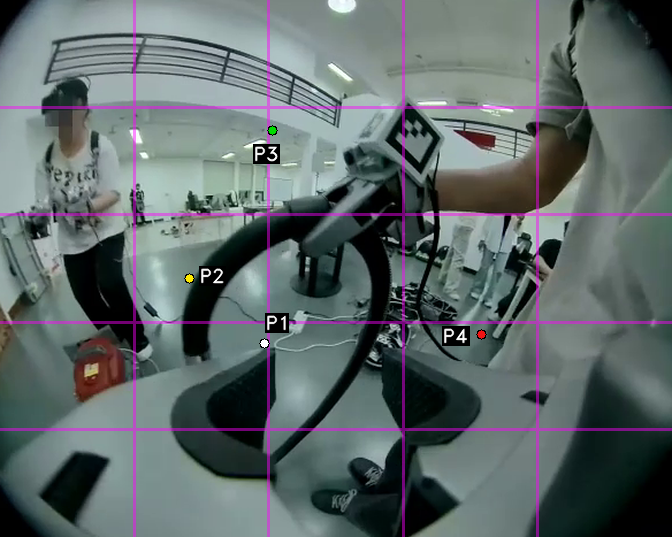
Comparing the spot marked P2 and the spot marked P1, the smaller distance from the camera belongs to the spot marked P1.
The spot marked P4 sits 1.45m from the camera.
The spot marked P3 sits 3.35m from the camera.
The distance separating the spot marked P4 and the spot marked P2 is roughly 3.24m.
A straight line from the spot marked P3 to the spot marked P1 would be 4.55m long.
